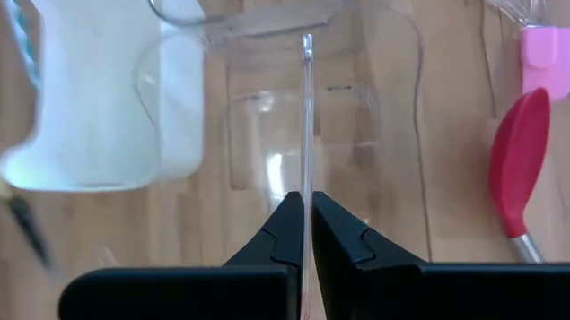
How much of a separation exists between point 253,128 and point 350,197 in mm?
108

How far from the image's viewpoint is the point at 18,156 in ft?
0.773

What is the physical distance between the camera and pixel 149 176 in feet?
0.927

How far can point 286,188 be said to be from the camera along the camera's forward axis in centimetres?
26.6

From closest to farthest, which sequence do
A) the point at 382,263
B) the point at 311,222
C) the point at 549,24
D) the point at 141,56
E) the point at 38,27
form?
the point at 382,263 → the point at 311,222 → the point at 549,24 → the point at 141,56 → the point at 38,27

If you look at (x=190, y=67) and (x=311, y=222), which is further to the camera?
(x=190, y=67)

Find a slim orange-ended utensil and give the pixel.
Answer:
(306, 115)

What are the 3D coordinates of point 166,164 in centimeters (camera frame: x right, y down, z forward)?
(-11.4, 0.4, 28.1)

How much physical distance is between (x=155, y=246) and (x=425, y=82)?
290 mm

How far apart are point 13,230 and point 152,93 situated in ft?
0.698

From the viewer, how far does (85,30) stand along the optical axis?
293mm

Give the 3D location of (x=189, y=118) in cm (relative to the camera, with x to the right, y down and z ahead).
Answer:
(-9.2, -4.0, 28.3)

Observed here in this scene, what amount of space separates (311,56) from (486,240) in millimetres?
214

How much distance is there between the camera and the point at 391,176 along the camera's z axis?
252 millimetres

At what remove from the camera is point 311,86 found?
268 mm

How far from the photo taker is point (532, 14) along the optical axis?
0.241m

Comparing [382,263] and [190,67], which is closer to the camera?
[382,263]

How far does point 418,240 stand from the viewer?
0.245 m
